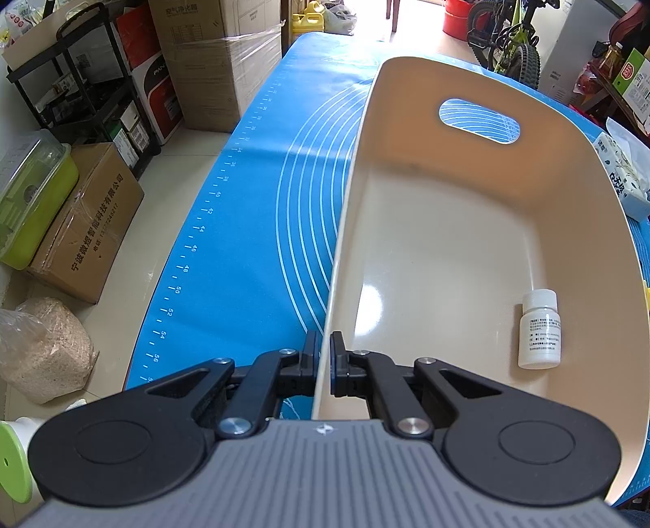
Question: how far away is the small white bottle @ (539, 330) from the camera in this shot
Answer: Approx. 19.4 centimetres

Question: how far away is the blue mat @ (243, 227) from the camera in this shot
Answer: Approx. 25.7 centimetres

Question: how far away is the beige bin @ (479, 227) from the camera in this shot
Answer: Approx. 26.5 centimetres

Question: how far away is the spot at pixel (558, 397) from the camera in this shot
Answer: Approx. 17.4 centimetres

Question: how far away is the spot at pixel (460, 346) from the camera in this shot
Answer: Approx. 21.6 centimetres

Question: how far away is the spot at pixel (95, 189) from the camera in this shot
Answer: Approx. 60.2 centimetres

